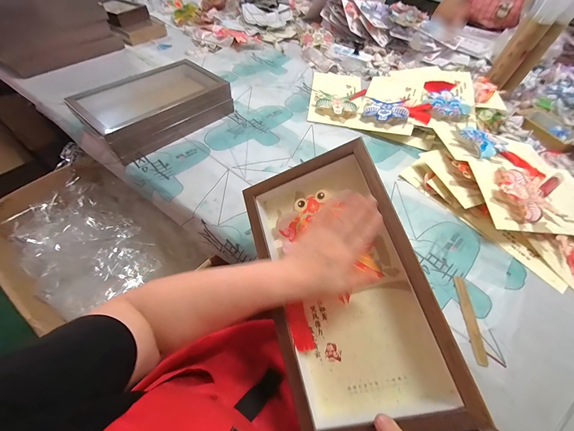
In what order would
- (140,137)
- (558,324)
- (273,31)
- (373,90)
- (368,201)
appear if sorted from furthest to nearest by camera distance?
(273,31) → (373,90) → (140,137) → (558,324) → (368,201)

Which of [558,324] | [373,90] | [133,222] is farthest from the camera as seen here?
[373,90]

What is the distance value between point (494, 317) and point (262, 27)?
4.533ft

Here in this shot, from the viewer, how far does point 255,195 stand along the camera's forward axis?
38.9cm

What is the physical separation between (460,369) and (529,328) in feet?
0.964

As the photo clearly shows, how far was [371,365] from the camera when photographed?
31.3 centimetres

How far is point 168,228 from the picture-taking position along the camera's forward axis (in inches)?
28.82

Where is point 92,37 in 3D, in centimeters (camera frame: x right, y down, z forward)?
(-69.8, -63.9, 88.4)

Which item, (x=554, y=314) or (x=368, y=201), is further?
(x=554, y=314)

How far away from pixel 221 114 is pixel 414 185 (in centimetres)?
57.7

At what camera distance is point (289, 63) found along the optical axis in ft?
3.259

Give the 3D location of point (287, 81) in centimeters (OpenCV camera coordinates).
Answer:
(0.1, -49.5, 90.7)

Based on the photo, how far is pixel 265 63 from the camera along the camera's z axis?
38.85 inches

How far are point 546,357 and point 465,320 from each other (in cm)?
12.7

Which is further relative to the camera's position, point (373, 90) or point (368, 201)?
point (373, 90)

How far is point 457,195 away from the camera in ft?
1.878

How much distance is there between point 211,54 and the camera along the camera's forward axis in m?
1.006

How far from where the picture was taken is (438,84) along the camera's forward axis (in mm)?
819

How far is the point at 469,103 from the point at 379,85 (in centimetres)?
28.4

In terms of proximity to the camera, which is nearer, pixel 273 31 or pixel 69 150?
pixel 69 150

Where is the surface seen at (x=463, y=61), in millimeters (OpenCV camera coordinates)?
(792, -688, 1103)

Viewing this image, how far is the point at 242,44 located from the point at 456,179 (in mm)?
978

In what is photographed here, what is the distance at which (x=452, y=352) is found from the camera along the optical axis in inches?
10.13
